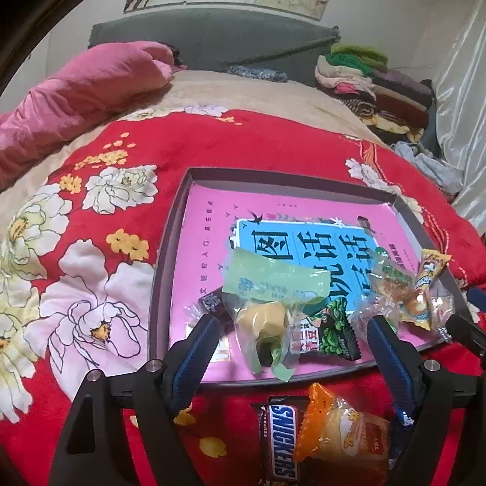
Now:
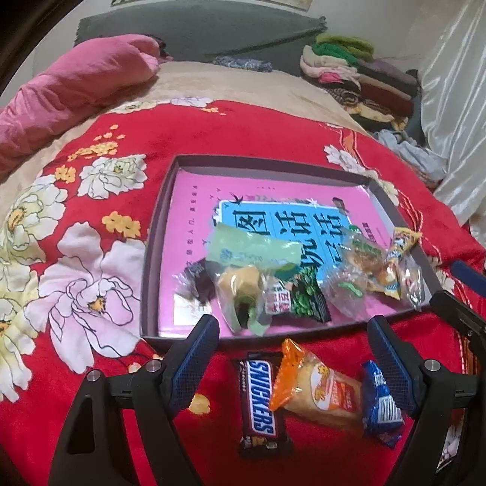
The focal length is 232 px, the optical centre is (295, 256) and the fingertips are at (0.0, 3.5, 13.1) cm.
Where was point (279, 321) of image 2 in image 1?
[305, 359]
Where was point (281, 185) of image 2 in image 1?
[303, 202]
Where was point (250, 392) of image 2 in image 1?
[272, 438]
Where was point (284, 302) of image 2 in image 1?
[311, 341]
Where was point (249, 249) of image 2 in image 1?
[271, 278]
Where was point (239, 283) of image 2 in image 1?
[262, 323]
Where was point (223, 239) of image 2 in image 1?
[242, 265]
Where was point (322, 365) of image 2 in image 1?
[352, 410]
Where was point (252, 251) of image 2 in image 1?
[275, 280]
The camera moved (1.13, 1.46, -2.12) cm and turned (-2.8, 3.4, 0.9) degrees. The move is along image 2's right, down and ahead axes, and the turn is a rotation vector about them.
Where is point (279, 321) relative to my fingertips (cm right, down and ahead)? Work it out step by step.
Match in image 1: (305, 359)
Lens distortion: too large to triangulate
Estimated depth ≈ 17.5 cm
Right of the camera ≈ -1.2 cm
Down from the camera ≈ 5.1 cm
Offset = (right, down, depth) − fingertips = (-1.2, 5.1, 17.5) − (0.0, 3.5, 13.1) = (-1.2, 1.6, 4.4) cm
Is that point where the fingertips would close? no
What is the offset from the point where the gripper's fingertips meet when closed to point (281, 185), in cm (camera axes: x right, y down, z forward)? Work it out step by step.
Match in image 1: (303, 202)
Lens distortion: small
Corrected for the turn = (303, 202) rotated by (2.8, -3.4, -0.9) degrees = (288, 190)
Shift in x = 288 − 281 = 7 px, too small to triangulate
Estimated depth ≈ 30.5 cm
Right of the camera ≈ -2.0 cm
Down from the camera ≈ -9.7 cm
Offset = (right, down, depth) − fingertips = (-2.0, -9.7, 30.5) − (0.0, 3.5, 13.1) = (-2.0, -13.2, 17.4) cm
Is that point where the fingertips would close? no
